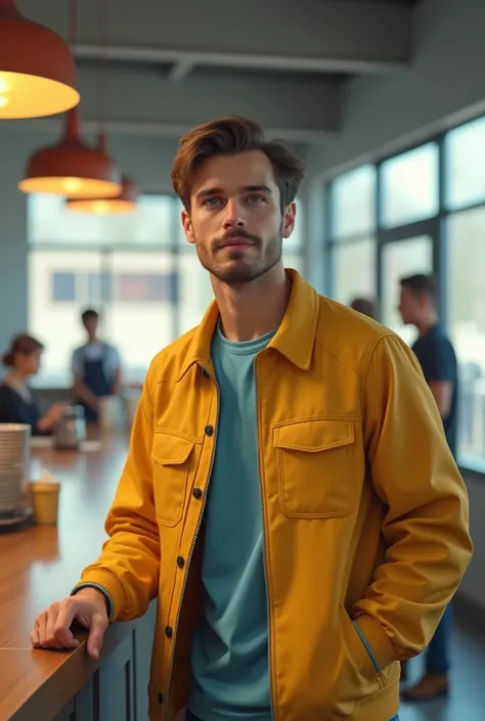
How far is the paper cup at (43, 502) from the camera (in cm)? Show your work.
Opposite edges: (44, 480), (44, 525)
True span ~ 13.3 cm
Span in the image = 525 - 480 = 45 px
Focal length ~ 910 px
Distance = focal length * true span / span in the image = 910 * 13.3 / 45 = 269.0 cm
